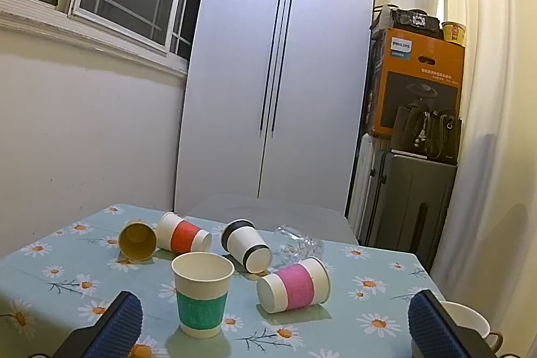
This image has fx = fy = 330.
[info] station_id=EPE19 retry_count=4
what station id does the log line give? it's EPE19
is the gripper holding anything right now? no, the gripper isn't holding anything.
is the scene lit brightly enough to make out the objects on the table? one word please yes
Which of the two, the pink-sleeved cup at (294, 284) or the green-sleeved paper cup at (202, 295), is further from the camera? the pink-sleeved cup
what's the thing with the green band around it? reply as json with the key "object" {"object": "paper cup"}
